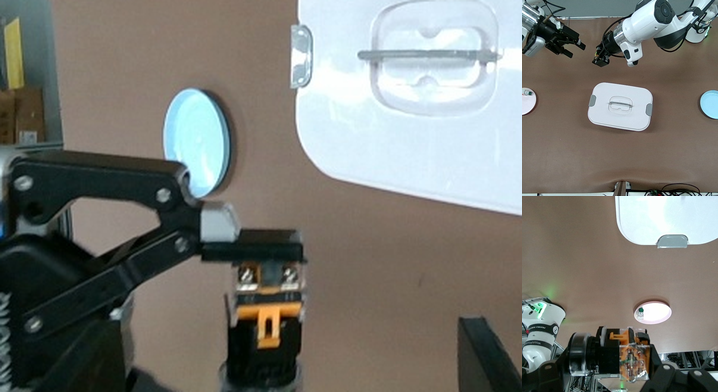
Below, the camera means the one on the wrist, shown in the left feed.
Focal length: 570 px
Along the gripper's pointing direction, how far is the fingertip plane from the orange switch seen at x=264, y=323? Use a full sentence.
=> The gripper's remaining advance to be level with the orange switch seen at x=264, y=323 is 6.3 cm.
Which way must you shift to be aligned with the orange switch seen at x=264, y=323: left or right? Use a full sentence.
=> The orange switch seen at x=264, y=323 is positioned to the gripper's left.
